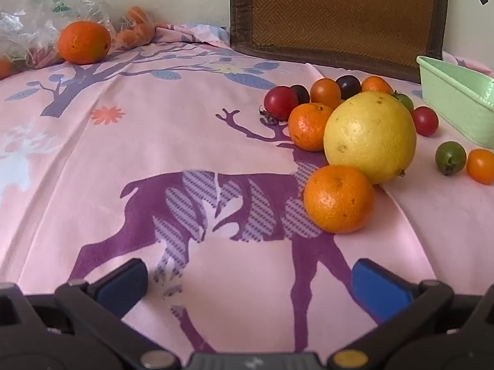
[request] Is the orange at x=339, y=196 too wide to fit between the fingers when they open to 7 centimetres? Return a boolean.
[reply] False
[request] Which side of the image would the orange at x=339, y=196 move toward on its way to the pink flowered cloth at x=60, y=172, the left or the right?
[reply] Left
